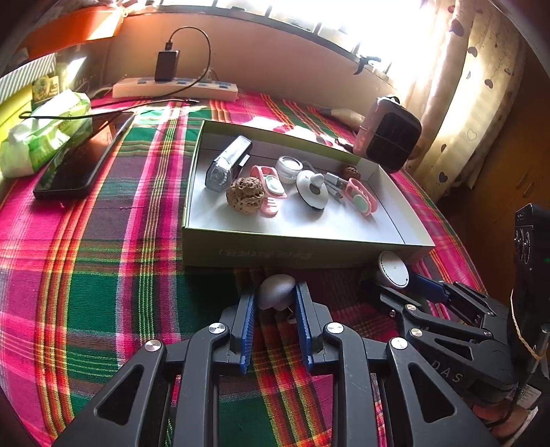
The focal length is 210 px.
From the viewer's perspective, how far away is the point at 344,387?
0.048 meters

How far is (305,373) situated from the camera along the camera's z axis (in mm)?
105

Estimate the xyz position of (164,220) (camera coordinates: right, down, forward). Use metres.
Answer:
(-0.080, -0.009, 0.138)

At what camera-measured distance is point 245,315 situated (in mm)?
88

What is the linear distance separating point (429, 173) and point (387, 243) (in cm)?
90.6

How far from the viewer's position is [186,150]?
19.9 centimetres

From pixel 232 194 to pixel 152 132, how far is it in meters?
0.160

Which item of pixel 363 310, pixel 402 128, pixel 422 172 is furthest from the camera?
pixel 422 172

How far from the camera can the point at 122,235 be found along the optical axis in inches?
4.68

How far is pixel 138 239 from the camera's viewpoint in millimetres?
122

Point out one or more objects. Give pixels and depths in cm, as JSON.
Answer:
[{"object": "small pale shell", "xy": [276, 296], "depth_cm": 10.9}, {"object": "box", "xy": [309, 253], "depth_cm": 13.3}]

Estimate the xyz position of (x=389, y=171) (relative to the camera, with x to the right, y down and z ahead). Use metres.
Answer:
(0.221, -0.121, 0.354)

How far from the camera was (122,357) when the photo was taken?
0.248 feet

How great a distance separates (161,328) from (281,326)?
0.070 meters

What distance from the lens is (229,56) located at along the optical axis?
1.251 feet

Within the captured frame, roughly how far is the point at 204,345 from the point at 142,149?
0.673 feet

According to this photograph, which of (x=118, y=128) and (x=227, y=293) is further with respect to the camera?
(x=118, y=128)

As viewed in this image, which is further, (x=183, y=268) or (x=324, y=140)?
(x=324, y=140)
